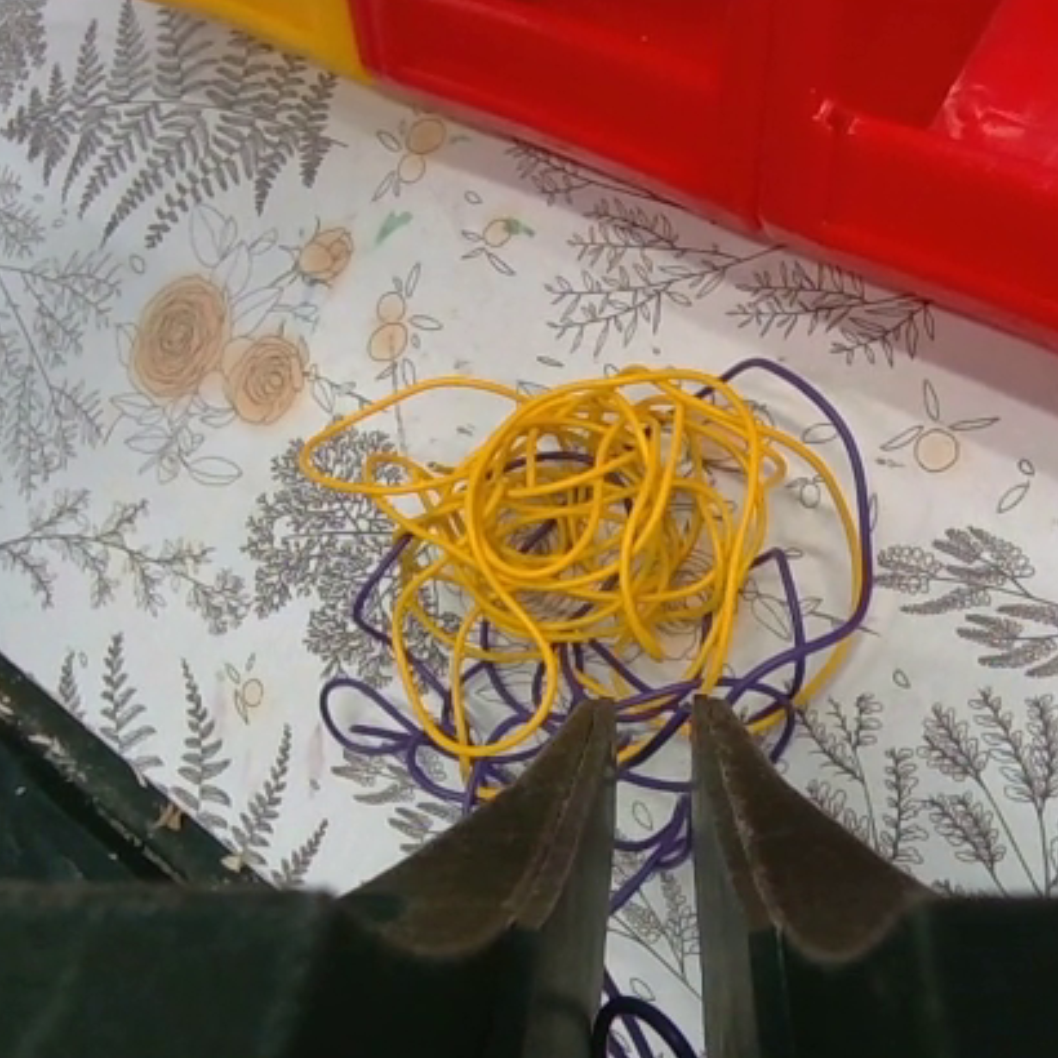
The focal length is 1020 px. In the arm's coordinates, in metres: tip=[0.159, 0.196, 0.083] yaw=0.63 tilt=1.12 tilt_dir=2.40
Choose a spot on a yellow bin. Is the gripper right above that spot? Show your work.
Yellow bin: at (290, 6)
Spot straight below the gripper: (789, 746)
Offset right in the image ≈ -0.115 m
Offset up in the image ≈ 0.187 m
Image right, in the arm's axes = (cos(yaw), sin(yaw)) = (cos(0.63), sin(0.63)) = (0.808, 0.589)
Image up, in the arm's axes = (-sin(yaw), cos(yaw)) = (-0.589, 0.808)
Move = offset right × image right + offset up × image up = -0.115 × (0.808, 0.589) + 0.187 × (-0.589, 0.808) = (-0.203, 0.083) m
New position = tip + move = (0.159, 0.196) + (-0.203, 0.083) = (-0.044, 0.279) m
Length of the move = √((-0.203)² + 0.083²) = 0.219 m
Lined up (within 0.02 m)? 0.219 ≥ 0.02, so no
